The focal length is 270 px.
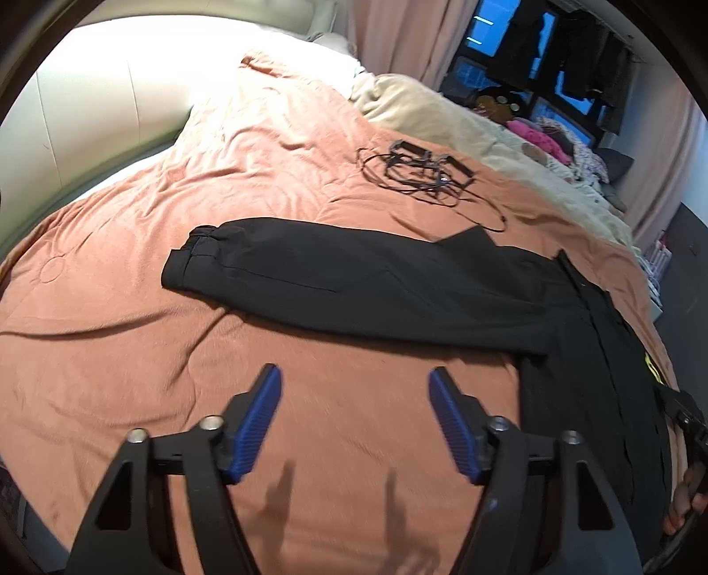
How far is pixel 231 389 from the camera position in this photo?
188 millimetres

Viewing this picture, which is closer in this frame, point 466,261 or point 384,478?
point 384,478

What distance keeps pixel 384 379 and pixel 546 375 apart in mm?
217

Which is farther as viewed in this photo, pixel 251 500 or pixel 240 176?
pixel 240 176

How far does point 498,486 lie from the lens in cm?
4.9

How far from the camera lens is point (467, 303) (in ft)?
0.998

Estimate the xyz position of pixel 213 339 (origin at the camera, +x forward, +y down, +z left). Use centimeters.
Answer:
(21.2, 3.5, 11.9)

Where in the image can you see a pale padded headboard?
[89,120]

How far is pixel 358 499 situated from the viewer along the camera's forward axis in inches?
6.13

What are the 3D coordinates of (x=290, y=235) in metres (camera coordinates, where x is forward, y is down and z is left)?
(0.314, -0.077, 0.072)

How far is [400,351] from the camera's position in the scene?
0.256 meters

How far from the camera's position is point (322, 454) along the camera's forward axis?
6.86 inches

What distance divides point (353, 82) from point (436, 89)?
69.5 centimetres

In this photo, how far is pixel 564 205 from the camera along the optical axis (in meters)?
0.742

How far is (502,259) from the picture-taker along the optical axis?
356 millimetres

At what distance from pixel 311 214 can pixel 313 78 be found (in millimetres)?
515

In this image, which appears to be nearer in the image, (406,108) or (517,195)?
(517,195)

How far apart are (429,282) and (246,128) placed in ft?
1.546
